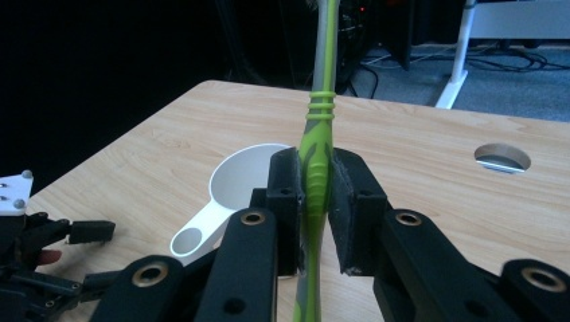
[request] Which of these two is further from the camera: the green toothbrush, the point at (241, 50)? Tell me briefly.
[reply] That would be the point at (241, 50).
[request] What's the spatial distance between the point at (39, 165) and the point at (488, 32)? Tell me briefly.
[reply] That's roughly 183.9 centimeters.
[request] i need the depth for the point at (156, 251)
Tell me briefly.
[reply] Looks like 30.8 centimeters.
